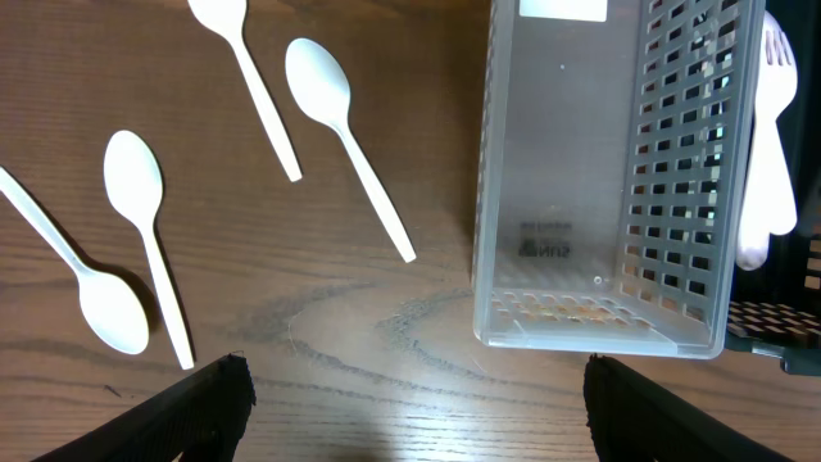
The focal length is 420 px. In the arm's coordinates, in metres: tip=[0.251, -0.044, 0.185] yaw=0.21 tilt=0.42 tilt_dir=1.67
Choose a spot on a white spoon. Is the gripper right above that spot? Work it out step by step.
White spoon: pixel (317, 82)
Spot straight below the gripper: (399, 268)
Error right in the picture: about -0.056 m
Error up in the picture: about 0.125 m
Picture right, in the arm's axes = (cos(yaw), sin(yaw)) = (cos(0.21), sin(0.21)) = (0.978, 0.208)
Picture up, in the arm's axes = (-sin(yaw), cos(yaw)) = (-0.208, 0.978)
Move = error right * picture right + error up * picture up = -0.056 * (0.978, 0.208) + 0.125 * (-0.208, 0.978) = (-0.081, 0.111) m
Goal = tip + move = (0.251, -0.044) + (-0.081, 0.111) = (0.170, 0.067) m
Length of the move = sqrt((-0.081)^2 + 0.111^2) = 0.137 m
Lined up (within 0.02 m)? 0.137 >= 0.02, so no
